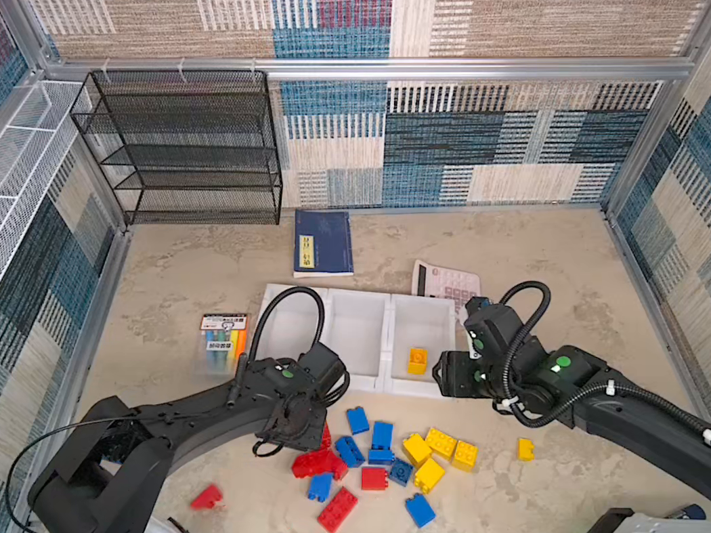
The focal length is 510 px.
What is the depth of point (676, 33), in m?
0.939
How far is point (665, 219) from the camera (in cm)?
107.1
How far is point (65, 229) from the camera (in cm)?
103.7
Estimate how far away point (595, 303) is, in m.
1.054
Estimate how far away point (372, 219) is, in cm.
121.3
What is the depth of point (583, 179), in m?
1.214
